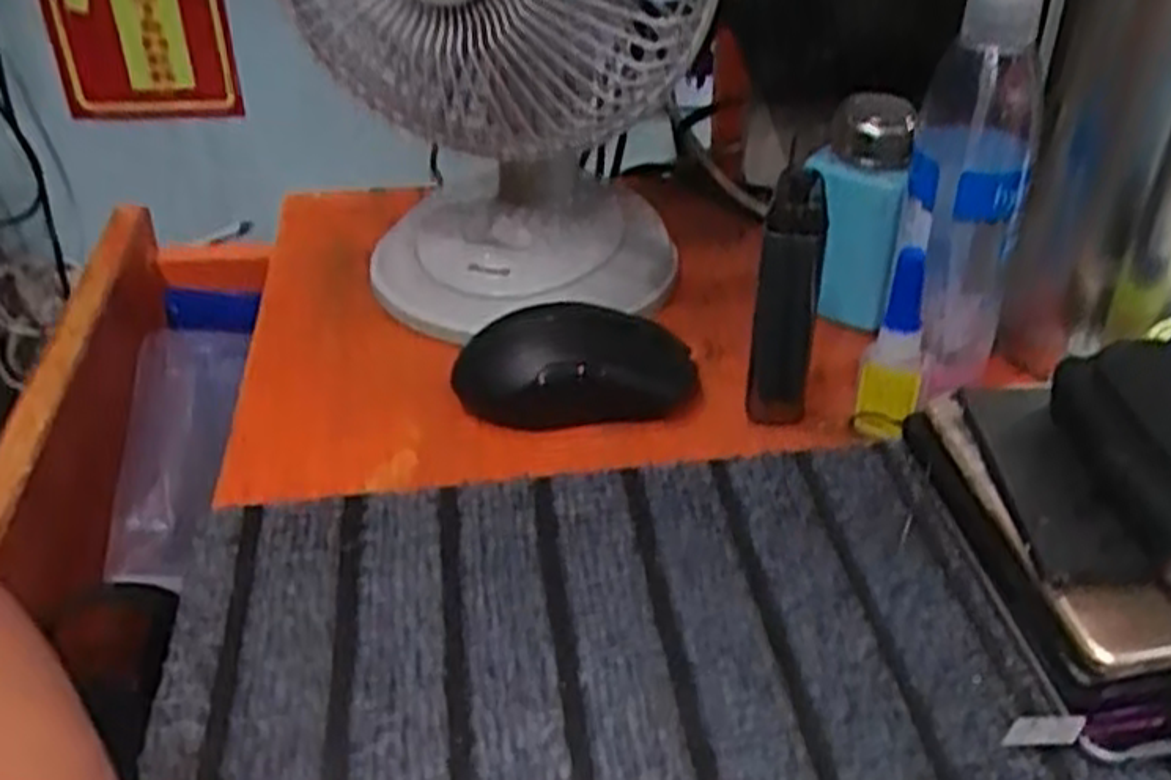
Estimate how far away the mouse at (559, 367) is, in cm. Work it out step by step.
Endpoints: (450, 375), (692, 355)
Real span ≈ 10.4 cm
Apparent span = √((692 − 450)² + (375 − 355)²) = 243 px
Focal length ≈ 1090 px
Distance from the camera = focal length × real span ÷ apparent span = 1090 × 10.4 ÷ 243 = 46.7 cm
